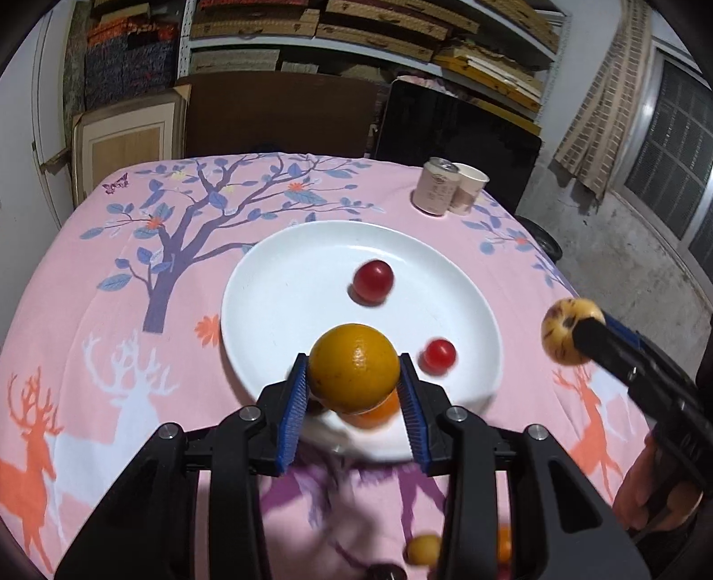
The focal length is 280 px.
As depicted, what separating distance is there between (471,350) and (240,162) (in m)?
0.480

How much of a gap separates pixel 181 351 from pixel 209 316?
43 mm

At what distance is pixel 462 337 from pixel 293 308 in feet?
0.554

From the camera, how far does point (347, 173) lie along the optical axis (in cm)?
48.6

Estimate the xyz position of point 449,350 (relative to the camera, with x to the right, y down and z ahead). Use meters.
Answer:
(0.080, 0.051, 0.225)

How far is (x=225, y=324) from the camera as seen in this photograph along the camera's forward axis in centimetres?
18.7

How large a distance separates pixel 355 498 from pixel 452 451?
0.455 feet

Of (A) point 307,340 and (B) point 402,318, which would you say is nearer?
(A) point 307,340

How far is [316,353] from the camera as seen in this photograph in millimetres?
104

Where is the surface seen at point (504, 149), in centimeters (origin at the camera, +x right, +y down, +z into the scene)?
(81.8, -77.5, 123.1)

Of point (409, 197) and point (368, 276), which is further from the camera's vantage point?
point (409, 197)

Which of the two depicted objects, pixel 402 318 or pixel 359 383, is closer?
pixel 359 383

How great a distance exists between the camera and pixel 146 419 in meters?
0.148

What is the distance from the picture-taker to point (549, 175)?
1.276 meters

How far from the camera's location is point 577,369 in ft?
0.917

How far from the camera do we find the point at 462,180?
0.435 metres

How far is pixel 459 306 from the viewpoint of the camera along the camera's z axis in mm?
288
